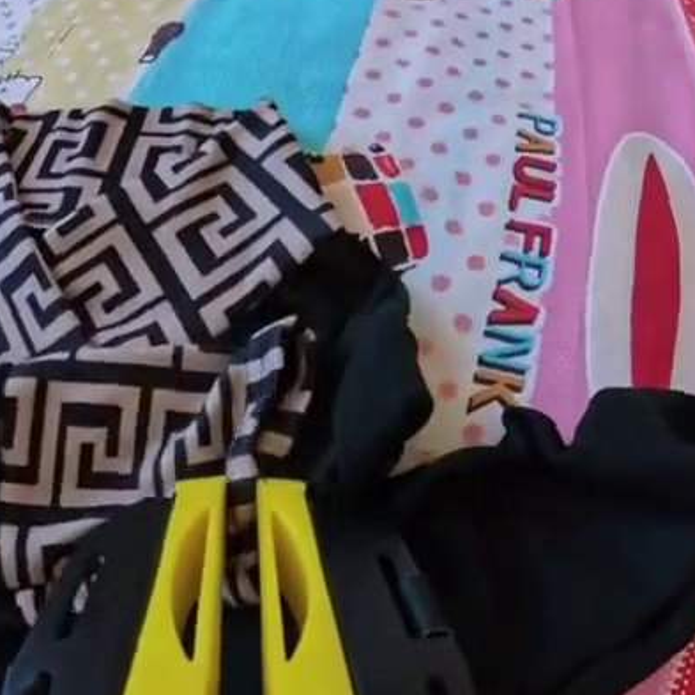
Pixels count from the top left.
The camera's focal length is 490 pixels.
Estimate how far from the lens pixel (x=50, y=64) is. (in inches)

Approx. 10.1in

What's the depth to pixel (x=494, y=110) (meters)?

Approx. 0.259m

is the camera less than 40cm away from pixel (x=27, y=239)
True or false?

True

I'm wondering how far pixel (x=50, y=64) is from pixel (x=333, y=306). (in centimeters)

Approx. 24.6cm

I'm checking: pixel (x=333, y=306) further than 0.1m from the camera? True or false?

True

